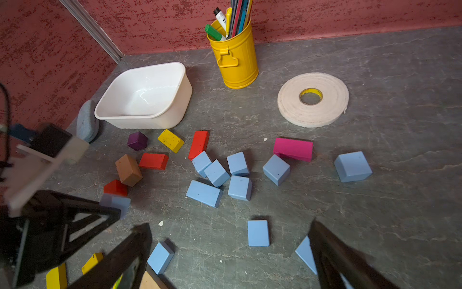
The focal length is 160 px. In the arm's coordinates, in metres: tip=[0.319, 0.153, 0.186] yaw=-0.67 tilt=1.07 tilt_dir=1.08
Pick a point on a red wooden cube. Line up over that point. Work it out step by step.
Red wooden cube: at (116, 188)
Where the gripper would land: (264, 247)
Offset right in the picture ≈ -0.279 m
Offset up in the picture ≈ 0.094 m
Picture right, in the arm's axes = (cos(yaw), sin(yaw)) = (cos(-0.67), sin(-0.67)) = (0.784, -0.621)
Picture up, in the arm's axes = (-sin(yaw), cos(yaw)) = (0.621, 0.784)
Move = offset right * picture right + offset up * picture up = -0.279 * (0.784, -0.621) + 0.094 * (0.621, 0.784) = (-0.160, 0.247) m
Goal = tip + move = (0.319, 0.153) + (-0.160, 0.247) = (0.159, 0.400) m
Length of the move = sqrt((-0.160)^2 + 0.247^2) = 0.294 m
Lined up before moving (within 0.02 m)? 0.294 >= 0.02, so no
